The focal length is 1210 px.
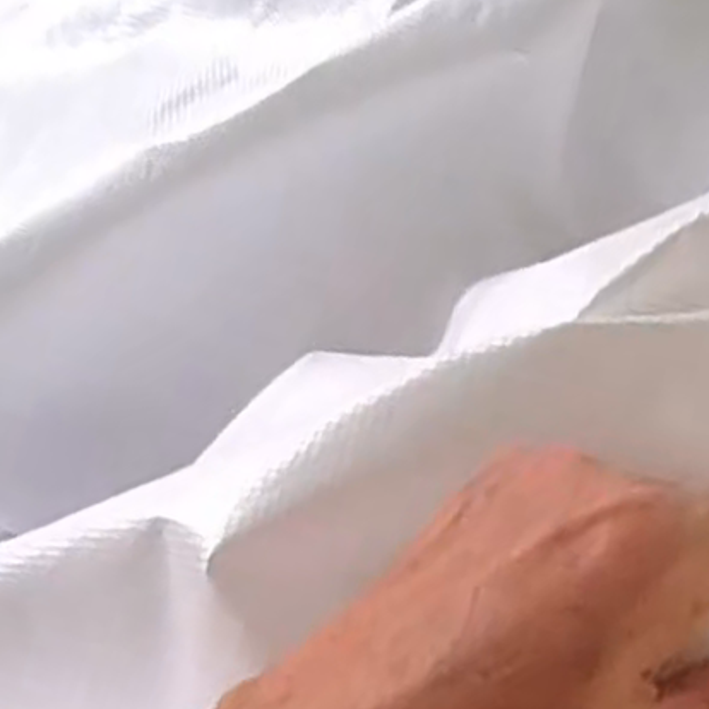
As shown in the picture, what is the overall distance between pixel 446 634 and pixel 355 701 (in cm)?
2.1

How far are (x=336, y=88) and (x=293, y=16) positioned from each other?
0.198ft

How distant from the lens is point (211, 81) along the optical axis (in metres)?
0.469

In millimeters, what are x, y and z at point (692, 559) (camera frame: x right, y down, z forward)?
(59, 36, 213)

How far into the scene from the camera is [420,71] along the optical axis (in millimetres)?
391

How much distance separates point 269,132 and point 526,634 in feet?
0.853

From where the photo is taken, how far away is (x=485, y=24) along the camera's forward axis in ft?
1.199

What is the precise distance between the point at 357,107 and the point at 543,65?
71 mm

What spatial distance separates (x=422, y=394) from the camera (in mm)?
294

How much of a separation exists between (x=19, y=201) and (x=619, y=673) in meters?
0.388

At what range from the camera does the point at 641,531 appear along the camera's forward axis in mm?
212

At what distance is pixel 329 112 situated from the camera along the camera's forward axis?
41.8 centimetres

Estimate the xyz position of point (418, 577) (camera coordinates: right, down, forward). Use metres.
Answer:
(0.012, 0.044, 0.235)

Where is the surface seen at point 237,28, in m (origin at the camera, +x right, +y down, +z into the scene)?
(-0.046, -0.128, 0.479)

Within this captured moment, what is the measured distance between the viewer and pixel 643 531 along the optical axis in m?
0.212

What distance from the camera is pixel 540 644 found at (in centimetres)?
21.1

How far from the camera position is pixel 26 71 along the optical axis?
58.4 centimetres
